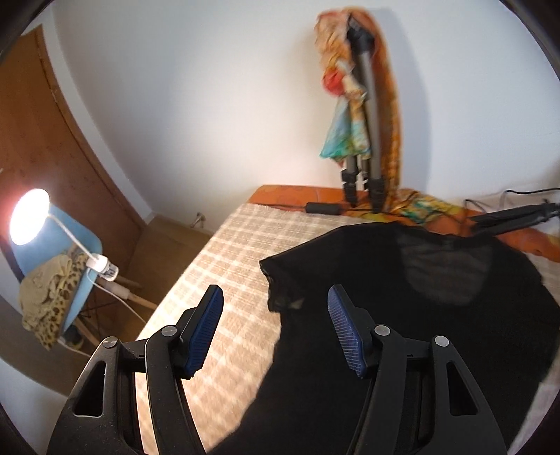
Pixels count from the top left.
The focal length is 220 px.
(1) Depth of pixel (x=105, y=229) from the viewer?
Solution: around 104.6 cm
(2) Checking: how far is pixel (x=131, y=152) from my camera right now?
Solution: around 82.2 cm
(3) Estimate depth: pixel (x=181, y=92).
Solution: around 41.0 cm
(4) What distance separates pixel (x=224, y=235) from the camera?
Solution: around 44.4 cm
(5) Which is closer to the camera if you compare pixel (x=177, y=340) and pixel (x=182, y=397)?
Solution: pixel (x=182, y=397)
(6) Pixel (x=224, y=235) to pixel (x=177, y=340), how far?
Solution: around 38.3 cm
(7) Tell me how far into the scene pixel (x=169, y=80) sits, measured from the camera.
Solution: around 39.1 cm
